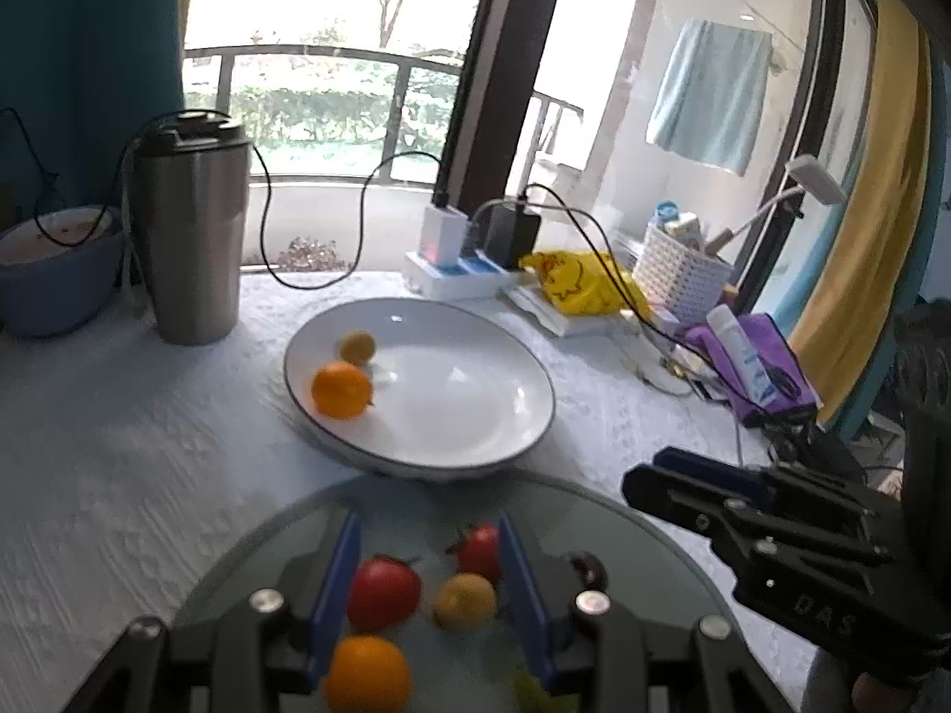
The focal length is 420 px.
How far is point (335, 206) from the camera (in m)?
1.61
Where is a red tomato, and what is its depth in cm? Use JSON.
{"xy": [384, 593], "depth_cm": 15.3}
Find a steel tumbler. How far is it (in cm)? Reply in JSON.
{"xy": [192, 230], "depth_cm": 22.2}
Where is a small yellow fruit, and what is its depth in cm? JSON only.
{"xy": [357, 346], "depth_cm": 28.3}
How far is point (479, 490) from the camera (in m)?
0.23
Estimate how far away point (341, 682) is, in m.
0.12
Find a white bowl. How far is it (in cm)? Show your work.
Pixel: (463, 401)
Endpoints: (282, 365), (555, 413)
Size in the image = √((555 − 282)² + (413 − 365)²) = 277 px
Physical size ≈ 17.0 cm
Depth = focal length × physical size ÷ size in the image = 420 × 17.0 ÷ 277 = 25.8 cm
